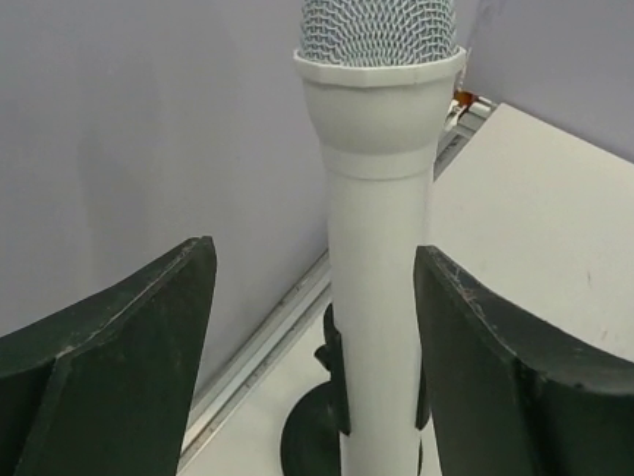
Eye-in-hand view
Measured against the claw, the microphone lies right.
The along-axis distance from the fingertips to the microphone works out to 1.6in.
